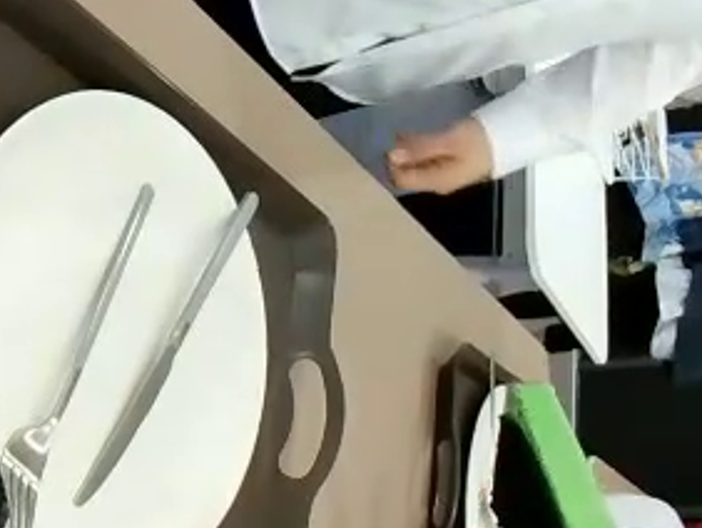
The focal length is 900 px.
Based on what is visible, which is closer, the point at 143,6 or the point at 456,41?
the point at 143,6

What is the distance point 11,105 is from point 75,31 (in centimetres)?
5.4

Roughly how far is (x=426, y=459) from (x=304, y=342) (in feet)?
0.863

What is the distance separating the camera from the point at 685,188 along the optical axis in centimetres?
187.2

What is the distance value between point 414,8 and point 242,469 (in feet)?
1.275

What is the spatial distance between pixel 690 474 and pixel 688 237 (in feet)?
8.849

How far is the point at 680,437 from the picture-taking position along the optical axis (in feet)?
14.203

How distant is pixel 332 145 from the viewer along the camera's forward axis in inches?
28.45

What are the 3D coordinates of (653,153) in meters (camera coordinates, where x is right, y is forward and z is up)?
(0.637, 1.820, 0.219)

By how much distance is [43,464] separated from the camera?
1.333 ft

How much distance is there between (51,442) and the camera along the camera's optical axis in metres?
0.416

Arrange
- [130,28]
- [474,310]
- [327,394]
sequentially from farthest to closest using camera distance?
[474,310] > [327,394] > [130,28]

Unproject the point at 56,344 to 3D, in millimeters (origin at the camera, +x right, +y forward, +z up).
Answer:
(-142, 422, -41)

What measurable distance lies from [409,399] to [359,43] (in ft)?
1.062

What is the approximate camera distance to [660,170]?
184.2 cm

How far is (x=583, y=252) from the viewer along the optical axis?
5.303 feet

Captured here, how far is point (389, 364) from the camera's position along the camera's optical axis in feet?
2.598

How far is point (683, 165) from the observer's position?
1.875m

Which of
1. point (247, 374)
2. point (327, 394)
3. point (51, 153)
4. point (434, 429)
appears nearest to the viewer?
point (51, 153)

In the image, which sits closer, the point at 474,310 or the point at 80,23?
the point at 80,23

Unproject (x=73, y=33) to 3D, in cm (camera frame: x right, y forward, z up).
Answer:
(-14.0, 43.2, 11.6)

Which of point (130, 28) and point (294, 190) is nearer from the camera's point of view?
point (130, 28)

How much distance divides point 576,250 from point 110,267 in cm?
122.6
